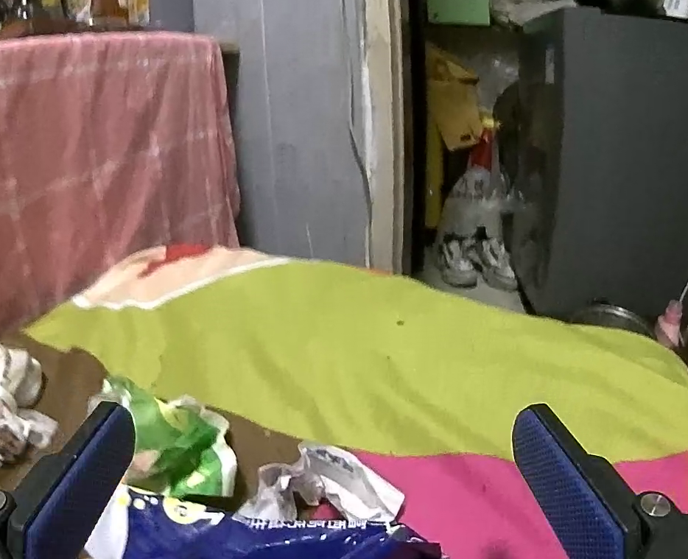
nearer of the spot at pixel [353, 417] and the table at [396, 359] ... spot at pixel [353, 417]
nearer of the spot at pixel [314, 396] and the spot at pixel [157, 52] ... spot at pixel [314, 396]
nearer of the spot at pixel [594, 451] and the spot at pixel [139, 175] ... spot at pixel [594, 451]
nearer of the spot at pixel [118, 234] and the spot at pixel [15, 422] ... spot at pixel [15, 422]
